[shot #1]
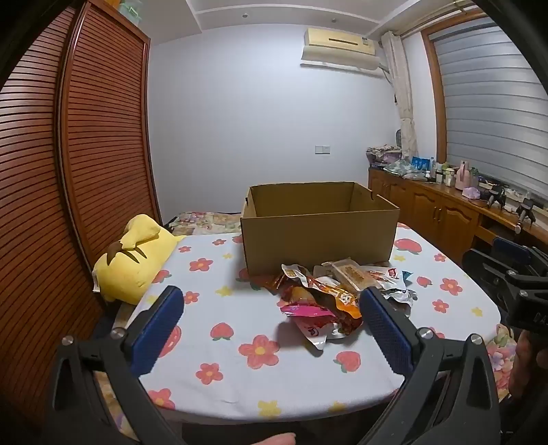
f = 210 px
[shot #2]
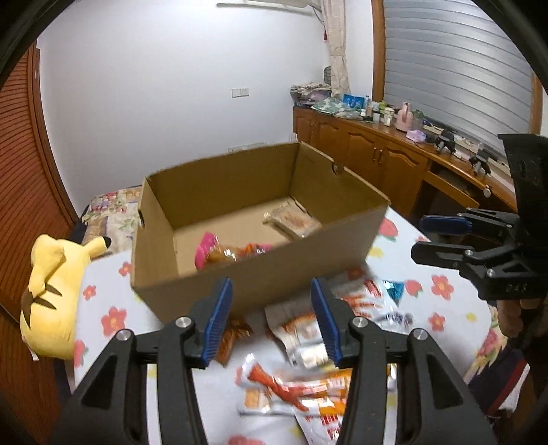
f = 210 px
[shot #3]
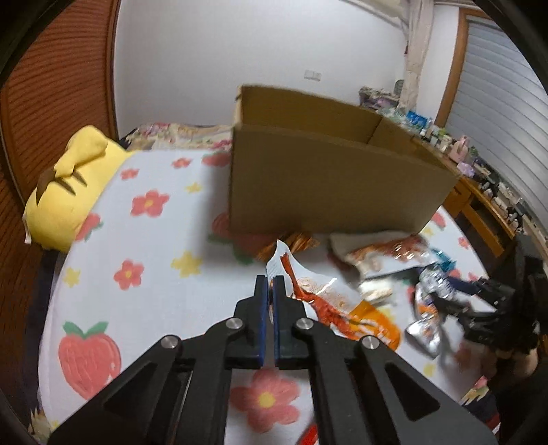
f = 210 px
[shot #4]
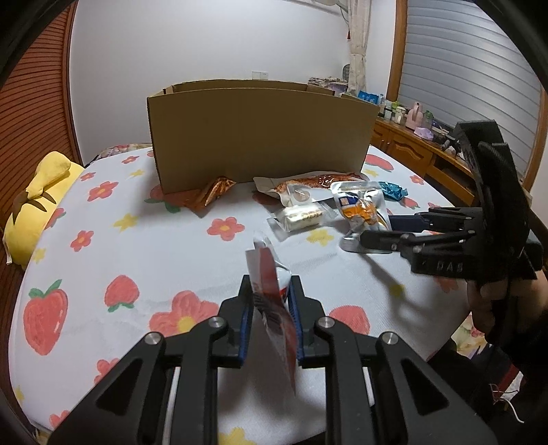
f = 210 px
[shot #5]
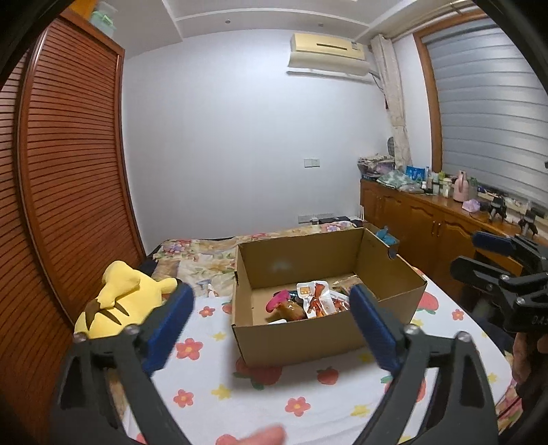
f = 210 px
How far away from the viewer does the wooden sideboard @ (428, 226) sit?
1.28m
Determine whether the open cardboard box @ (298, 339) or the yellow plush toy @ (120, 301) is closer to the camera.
The open cardboard box
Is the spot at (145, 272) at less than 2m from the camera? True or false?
True
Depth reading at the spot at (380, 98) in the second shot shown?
1.48m
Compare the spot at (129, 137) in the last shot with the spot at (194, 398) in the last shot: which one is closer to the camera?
The spot at (194, 398) in the last shot
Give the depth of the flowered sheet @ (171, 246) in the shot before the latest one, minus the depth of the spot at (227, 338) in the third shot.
0.11m
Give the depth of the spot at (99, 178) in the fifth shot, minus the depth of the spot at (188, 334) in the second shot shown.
0.67m
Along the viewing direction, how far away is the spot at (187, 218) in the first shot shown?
1.43m
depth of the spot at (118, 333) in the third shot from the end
0.13m
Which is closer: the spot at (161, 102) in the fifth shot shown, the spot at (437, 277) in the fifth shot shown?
The spot at (437, 277) in the fifth shot shown
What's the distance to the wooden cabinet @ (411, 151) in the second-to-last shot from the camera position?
1.11m
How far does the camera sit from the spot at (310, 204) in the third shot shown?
0.21m
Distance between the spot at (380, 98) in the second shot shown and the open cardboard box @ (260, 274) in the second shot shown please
2.03m
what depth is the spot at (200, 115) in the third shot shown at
1.75m
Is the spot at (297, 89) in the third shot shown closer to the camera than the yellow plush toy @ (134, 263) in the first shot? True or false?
False
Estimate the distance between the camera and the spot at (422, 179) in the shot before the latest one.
0.35m
